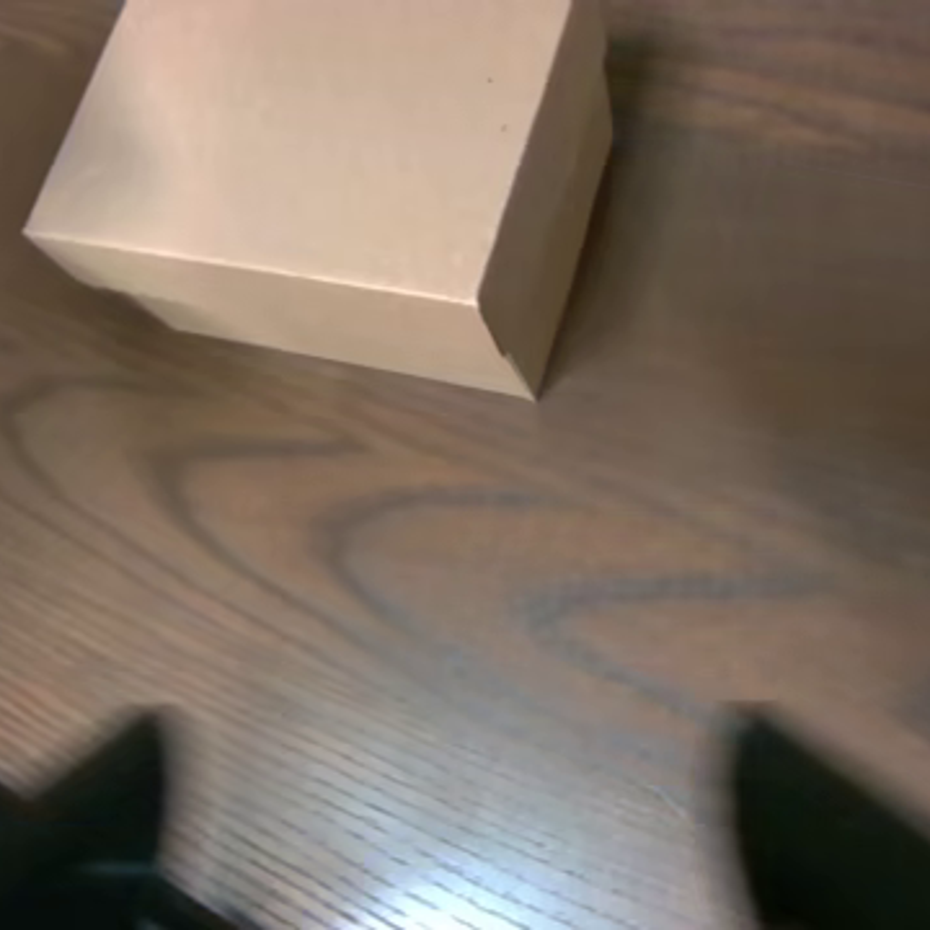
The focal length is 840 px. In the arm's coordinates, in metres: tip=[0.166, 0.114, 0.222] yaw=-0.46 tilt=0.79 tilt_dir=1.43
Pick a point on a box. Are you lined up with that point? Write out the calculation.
Box: at (329, 166)
Where the gripper would land, going straight down: (636, 742)
Gap right in the image ≈ -0.082 m
Gap up in the image ≈ 0.193 m
Image right, in the arm's axes = (cos(yaw), sin(yaw)) = (cos(-0.46), sin(-0.46)) = (0.896, -0.444)
Image up, in the arm's axes = (-sin(yaw), cos(yaw)) = (0.444, 0.896)
Move = gap right × image right + gap up × image up = -0.082 × (0.896, -0.444) + 0.193 × (0.444, 0.896) = (0.012, 0.209) m
New position = tip + move = (0.166, 0.114) + (0.012, 0.209) = (0.178, 0.323) m
Distance to move = √(0.012² + 0.209²) = 0.209 m
Lined up (within 0.02 m)? 0.209 ≥ 0.02, so no
